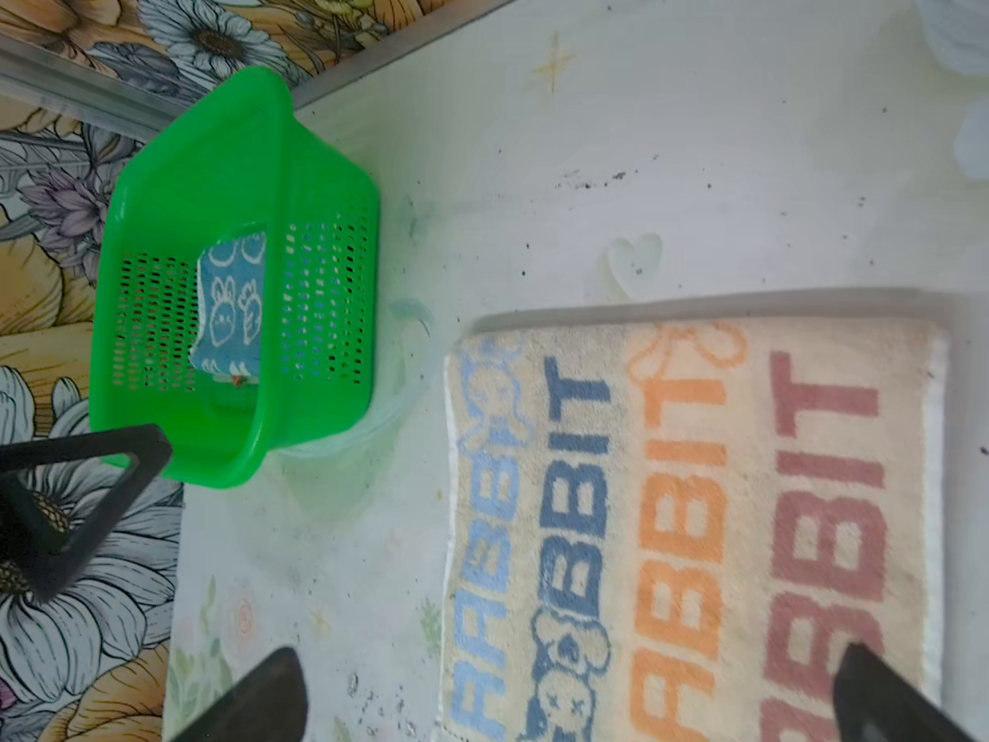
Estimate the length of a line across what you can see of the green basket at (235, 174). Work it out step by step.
Actual span: about 25.8 cm
Edge pixels: (226, 486), (246, 69)
Span in the image = sqrt((246 - 226)^2 + (486 - 69)^2) = 417 px
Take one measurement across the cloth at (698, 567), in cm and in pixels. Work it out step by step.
Actual span: about 26.5 cm
Edge pixels: (448, 564), (941, 571)
Span in the image = sqrt((941 - 448)^2 + (571 - 564)^2) = 493 px
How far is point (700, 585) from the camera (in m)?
0.250
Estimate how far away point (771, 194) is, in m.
0.245
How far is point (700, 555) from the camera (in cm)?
25.2
